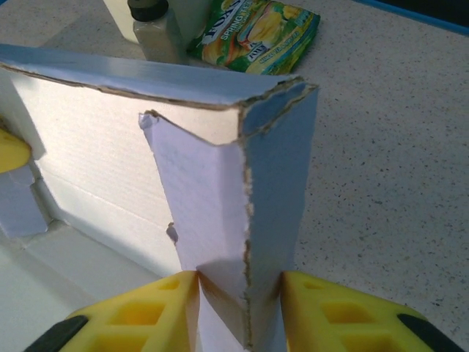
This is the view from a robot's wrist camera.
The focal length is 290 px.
Query: Would it be wrong to say the white bottle at [157, 31] is in the right half of the picture? Return JSON.
Result: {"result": "yes"}
Query: Would you need to subtract from the white bottle at [157, 31]'s x-coordinate to reach the centre's x? Return JSON.
Result: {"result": "no"}
